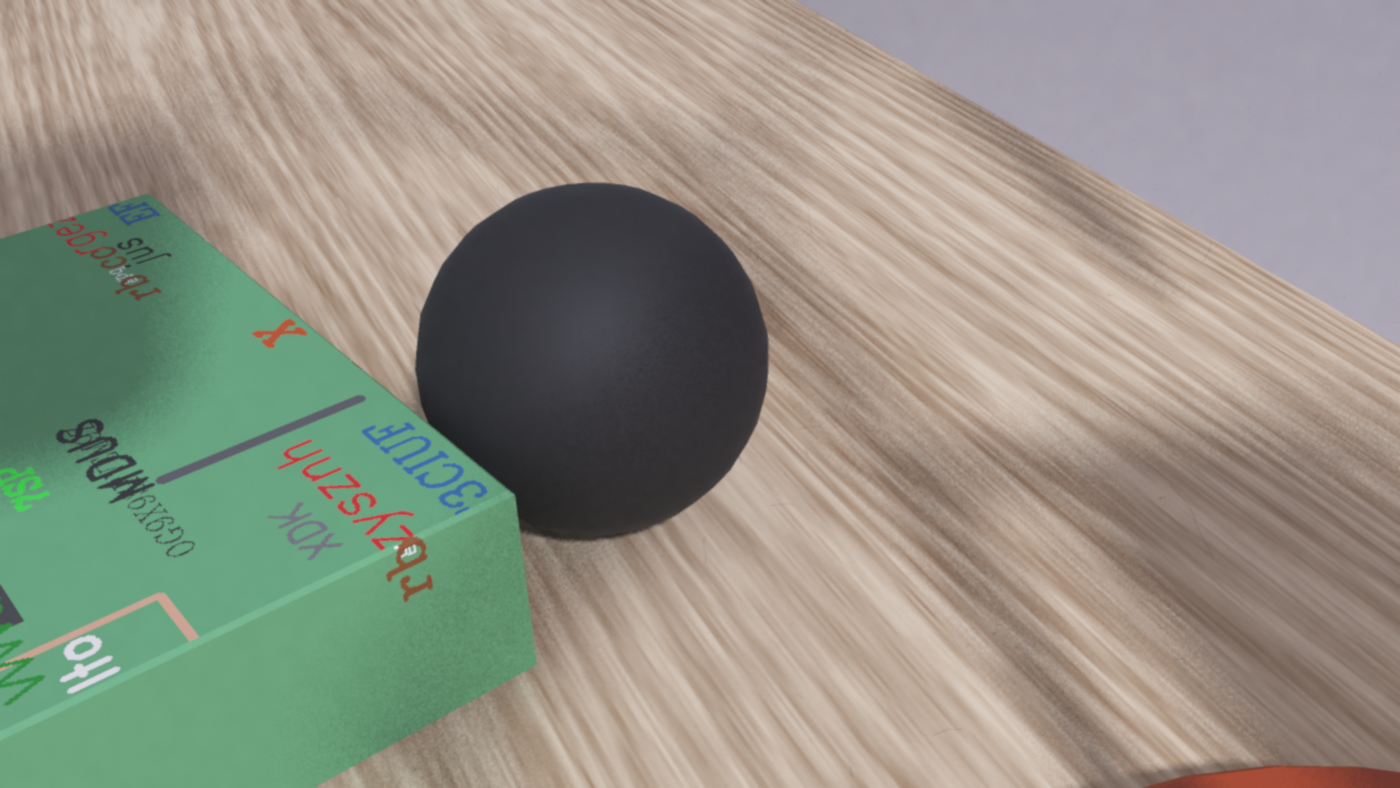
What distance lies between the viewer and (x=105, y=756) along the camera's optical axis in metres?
0.21

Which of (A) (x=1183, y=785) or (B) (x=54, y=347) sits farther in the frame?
(B) (x=54, y=347)

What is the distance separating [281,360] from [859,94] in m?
0.25

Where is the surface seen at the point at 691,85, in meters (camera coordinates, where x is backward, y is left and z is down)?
(-0.490, 0.003, -0.101)

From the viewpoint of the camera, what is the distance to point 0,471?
0.823ft

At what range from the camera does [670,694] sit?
0.838ft

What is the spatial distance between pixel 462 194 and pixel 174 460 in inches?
7.42

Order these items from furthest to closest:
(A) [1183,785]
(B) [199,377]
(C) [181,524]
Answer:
(B) [199,377], (C) [181,524], (A) [1183,785]

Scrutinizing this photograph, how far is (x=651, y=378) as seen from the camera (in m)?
0.25

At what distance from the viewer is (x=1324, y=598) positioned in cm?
27.0

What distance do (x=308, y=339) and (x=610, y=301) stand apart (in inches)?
2.65

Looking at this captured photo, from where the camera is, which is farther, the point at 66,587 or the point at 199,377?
the point at 199,377

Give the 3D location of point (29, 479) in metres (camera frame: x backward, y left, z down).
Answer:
(-0.249, 0.112, 0.014)

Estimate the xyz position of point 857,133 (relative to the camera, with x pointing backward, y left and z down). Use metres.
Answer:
(-0.452, -0.048, -0.079)

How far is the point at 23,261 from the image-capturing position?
0.32 m

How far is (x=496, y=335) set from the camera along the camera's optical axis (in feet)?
0.83

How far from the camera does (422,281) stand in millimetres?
383

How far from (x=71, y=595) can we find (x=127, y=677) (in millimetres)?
22

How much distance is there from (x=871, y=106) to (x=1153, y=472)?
0.659 feet

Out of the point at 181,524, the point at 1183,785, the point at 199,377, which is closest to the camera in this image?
the point at 1183,785

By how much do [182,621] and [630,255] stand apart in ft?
0.31

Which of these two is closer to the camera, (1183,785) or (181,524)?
(1183,785)

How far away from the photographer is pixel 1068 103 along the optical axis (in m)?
2.80
